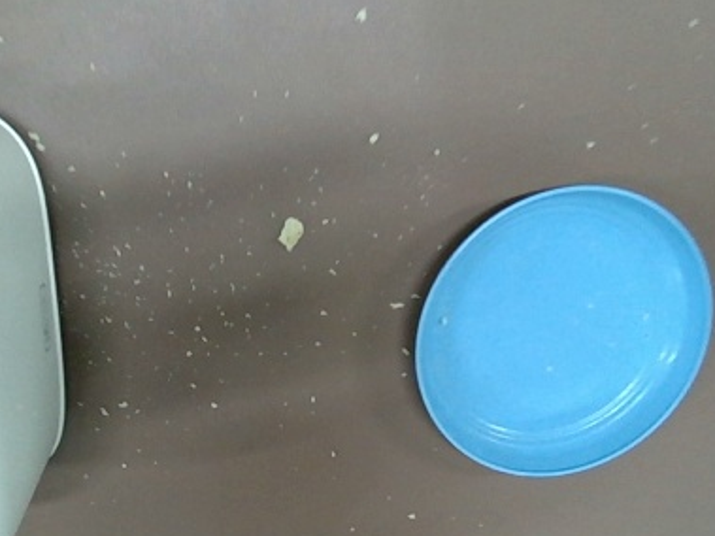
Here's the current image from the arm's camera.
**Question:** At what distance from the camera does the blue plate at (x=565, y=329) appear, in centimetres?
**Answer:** About 48.2 cm.

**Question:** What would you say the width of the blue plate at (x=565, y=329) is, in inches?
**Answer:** Around 7.7 in, I'd say.

